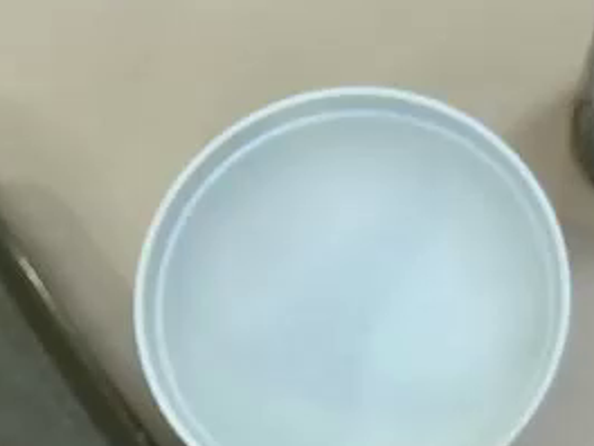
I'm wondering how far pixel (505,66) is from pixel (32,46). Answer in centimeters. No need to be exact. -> 17
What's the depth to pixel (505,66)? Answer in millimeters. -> 268
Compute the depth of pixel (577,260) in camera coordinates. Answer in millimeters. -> 240
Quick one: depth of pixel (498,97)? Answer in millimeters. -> 264
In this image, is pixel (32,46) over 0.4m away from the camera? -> no
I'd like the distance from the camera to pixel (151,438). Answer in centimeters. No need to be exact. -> 23
